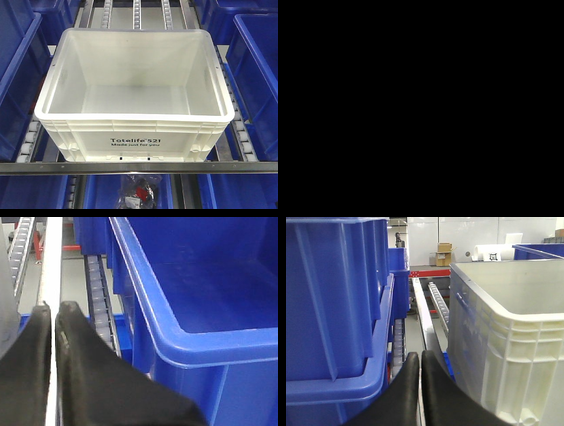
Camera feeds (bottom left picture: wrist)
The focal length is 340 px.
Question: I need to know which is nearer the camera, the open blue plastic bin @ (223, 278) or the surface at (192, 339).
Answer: The surface at (192, 339)

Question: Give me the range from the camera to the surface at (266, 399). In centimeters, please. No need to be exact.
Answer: 28 cm

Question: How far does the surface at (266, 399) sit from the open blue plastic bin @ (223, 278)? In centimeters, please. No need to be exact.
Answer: 39 cm

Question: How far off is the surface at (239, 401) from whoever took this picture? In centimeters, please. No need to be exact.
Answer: 27 cm

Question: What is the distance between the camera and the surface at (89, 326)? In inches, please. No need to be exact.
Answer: 4 in

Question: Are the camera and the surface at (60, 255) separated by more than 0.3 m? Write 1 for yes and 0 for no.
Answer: 1

